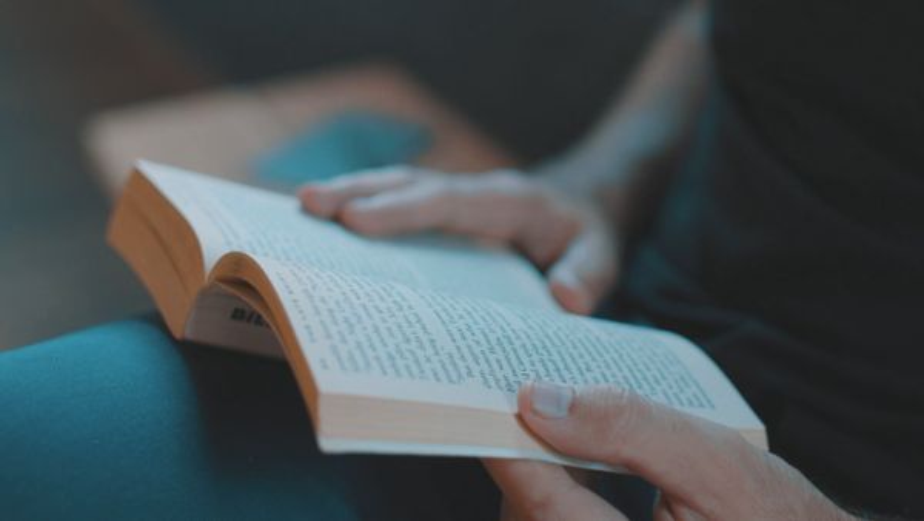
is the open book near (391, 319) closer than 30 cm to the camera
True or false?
false

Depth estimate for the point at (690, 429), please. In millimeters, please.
Depth: 437 mm.

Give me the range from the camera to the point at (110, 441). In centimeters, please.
Close to 46.4 cm.

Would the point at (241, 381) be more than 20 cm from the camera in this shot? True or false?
true

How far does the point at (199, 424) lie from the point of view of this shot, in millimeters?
It's 476 mm away.

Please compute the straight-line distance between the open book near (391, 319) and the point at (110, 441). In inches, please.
It's about 4.3 in.

